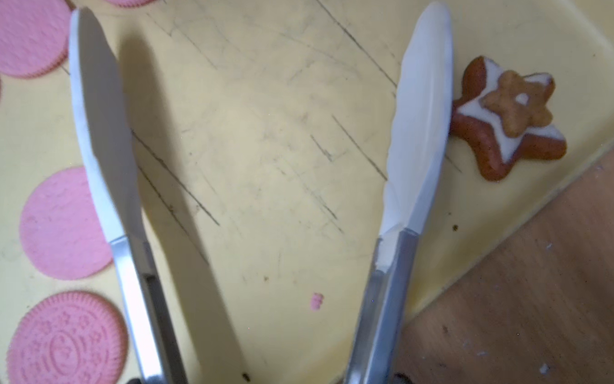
**Question:** how far is pixel (459, 264) from the brown star-shaped biscuit @ (508, 117) in real life
(Unit: cm)
**Answer:** 5.7 cm

**Question:** Find the depth of the brown star-shaped biscuit @ (508, 117). (Unit: cm)
**Answer:** 13.7 cm

**Question:** I want the one farther from the camera, pixel (510, 186) or pixel (235, 286).
**Answer:** pixel (510, 186)

**Question:** So how far away from us is the yellow tray @ (290, 88) in this picture (cm)?
**Answer:** 14.1 cm

**Question:** camera to pixel (410, 18) distance pls
(Unit: cm)
**Answer:** 15.9 cm

**Question:** Can you tell how far pixel (290, 228) is from the camera (cm)?
**Answer:** 12.7 cm

